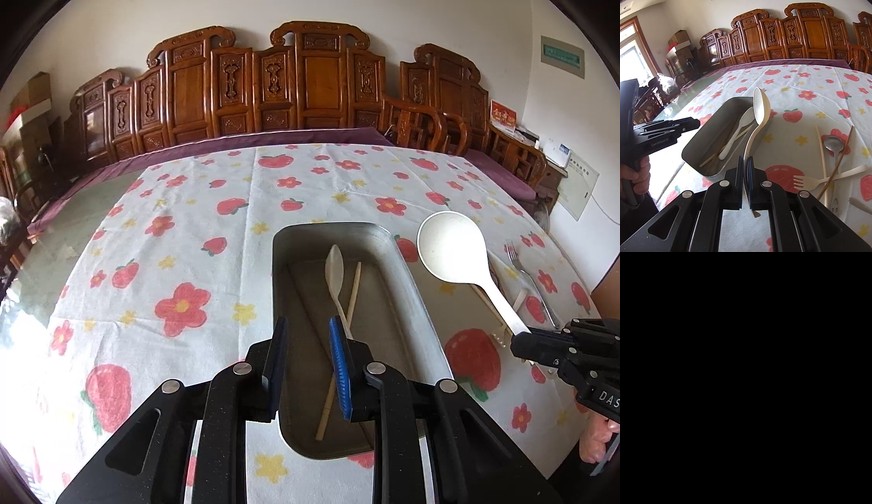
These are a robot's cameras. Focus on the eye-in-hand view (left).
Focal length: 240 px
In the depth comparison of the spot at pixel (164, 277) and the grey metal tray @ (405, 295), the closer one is the grey metal tray @ (405, 295).
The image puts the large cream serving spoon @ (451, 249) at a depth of 0.163 m.
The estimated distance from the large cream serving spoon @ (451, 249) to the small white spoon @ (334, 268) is 0.115 m.
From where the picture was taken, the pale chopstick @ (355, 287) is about 0.256 m away.
